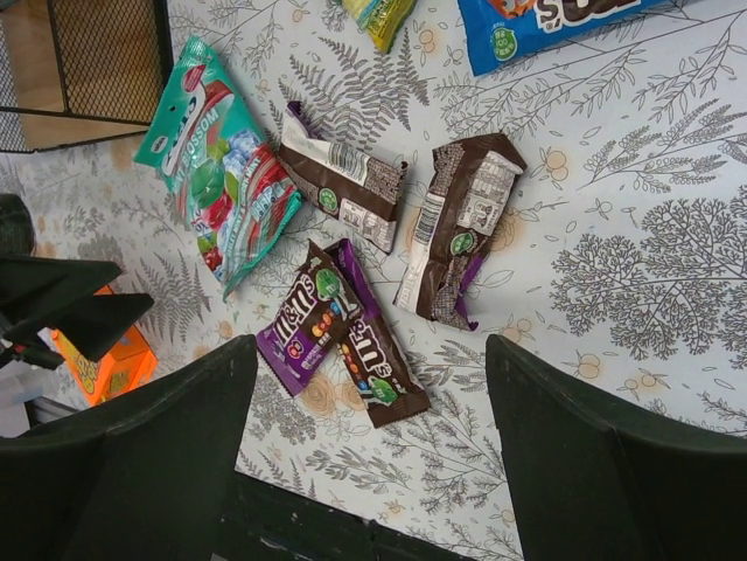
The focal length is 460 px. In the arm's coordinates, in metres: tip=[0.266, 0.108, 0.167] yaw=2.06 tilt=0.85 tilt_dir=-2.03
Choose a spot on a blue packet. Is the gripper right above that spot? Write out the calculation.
Blue packet: pixel (507, 29)
Where the gripper would land: (514, 271)
Offset right in the picture ≈ -0.006 m
Offset up in the picture ≈ 0.130 m
Picture right, in the arm's axes = (cos(yaw), sin(yaw)) = (cos(2.06), sin(2.06)) = (-0.470, 0.883)
Picture up, in the arm's axes = (-sin(yaw), cos(yaw)) = (-0.883, -0.470)
Move = offset right × picture right + offset up × picture up = -0.006 × (-0.470, 0.883) + 0.130 × (-0.883, -0.470) = (-0.112, -0.066) m
Goal = tip + move = (0.266, 0.108) + (-0.112, -0.066) = (0.154, 0.042) m
Distance to move = √((-0.112)² + (-0.066)²) = 0.130 m
Lined up (within 0.02 m)? 0.130 ≥ 0.02, so no
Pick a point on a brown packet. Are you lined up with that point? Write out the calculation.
Brown packet: pixel (479, 168)
Where the gripper would land: (514, 271)
Offset right in the picture ≈ -0.016 m
Offset up in the picture ≈ 0.059 m
Picture right, in the arm's axes = (cos(yaw), sin(yaw)) = (cos(2.06), sin(2.06)) = (-0.470, 0.883)
Picture up, in the arm's axes = (-sin(yaw), cos(yaw)) = (-0.883, -0.470)
Move = offset right × picture right + offset up × picture up = -0.016 × (-0.470, 0.883) + 0.059 × (-0.883, -0.470) = (-0.045, -0.042) m
Goal = tip + move = (0.266, 0.108) + (-0.045, -0.042) = (0.221, 0.066) m
Distance to move = √((-0.045)² + (-0.042)²) = 0.062 m
Lined up (within 0.02 m)? 0.062 ≥ 0.02, so no
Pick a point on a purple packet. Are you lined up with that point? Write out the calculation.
Purple packet: pixel (318, 312)
Where the gripper would land: (514, 271)
Offset right in the picture ≈ -0.133 m
Offset up in the picture ≈ -0.040 m
Picture right, in the arm's axes = (cos(yaw), sin(yaw)) = (cos(2.06), sin(2.06)) = (-0.470, 0.883)
Picture up, in the arm's axes = (-sin(yaw), cos(yaw)) = (-0.883, -0.470)
Move = offset right × picture right + offset up × picture up = -0.133 × (-0.470, 0.883) + (-0.040) × (-0.883, -0.470) = (0.098, -0.099) m
Goal = tip + move = (0.266, 0.108) + (0.098, -0.099) = (0.364, 0.009) m
Distance to move = √(0.098² + (-0.099)²) = 0.139 m
Lined up (within 0.02 m)? 0.139 ≥ 0.02, so no
